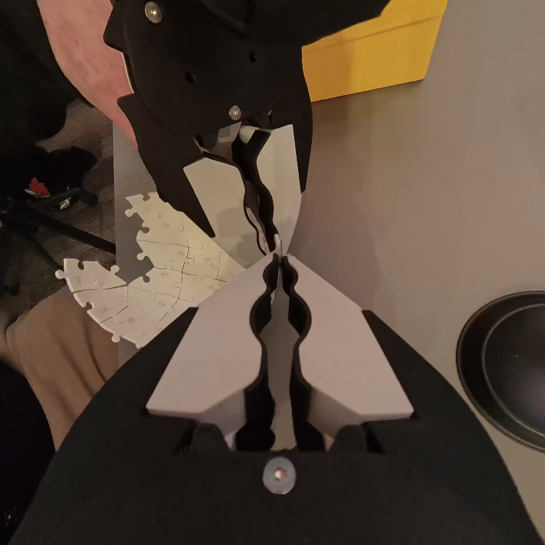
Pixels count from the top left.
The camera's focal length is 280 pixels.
1. Would you say pixel [174, 249] sits under 16 inches away from the camera?
Yep
2. Please tell me the depth of pixel [2, 342] as seen from the camera. A rough figure will do. Say it as you would aloud.
Twelve inches
3. What's the depth to pixel [20, 19]? A rough figure will do. Say it as you would aloud.
Five inches
